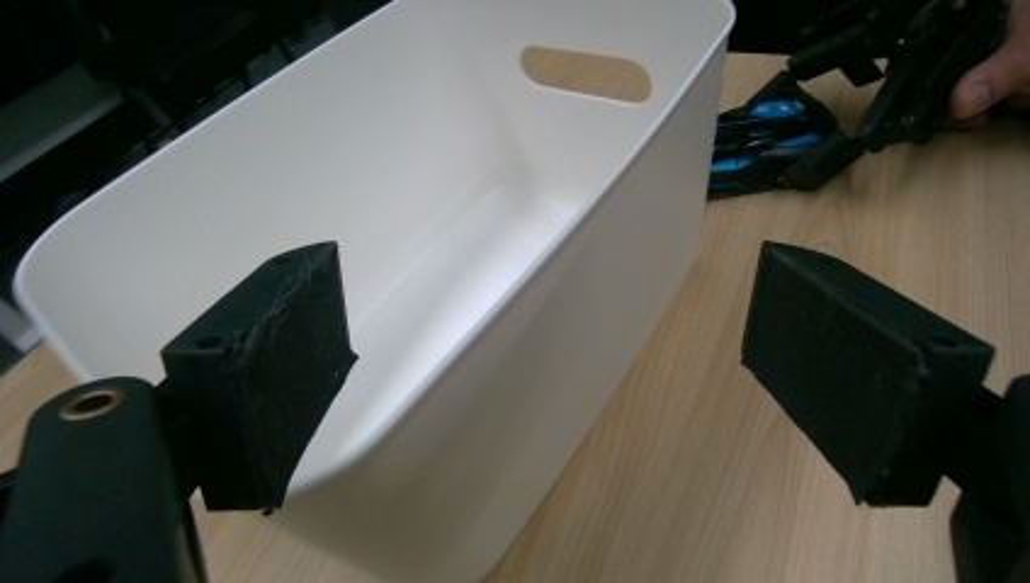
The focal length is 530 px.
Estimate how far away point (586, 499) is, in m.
0.24
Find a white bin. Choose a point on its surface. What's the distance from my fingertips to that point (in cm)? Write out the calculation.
Where the fingertips would meet: pixel (538, 268), depth ≈ 10.8 cm
White bin: pixel (501, 190), depth ≈ 37.5 cm
Forward = object depth - fingertip depth = 37.5 - 10.8 = 26.7 cm
Right of the fingertips ≈ -1.4 cm
Down from the fingertips ≈ -6.7 cm
Distance = √(forward² + right² + down²) = √(26.7² + (-1.4)² + (-6.7)²) = 27.6 cm
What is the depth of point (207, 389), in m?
0.06
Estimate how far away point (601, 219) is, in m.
0.16
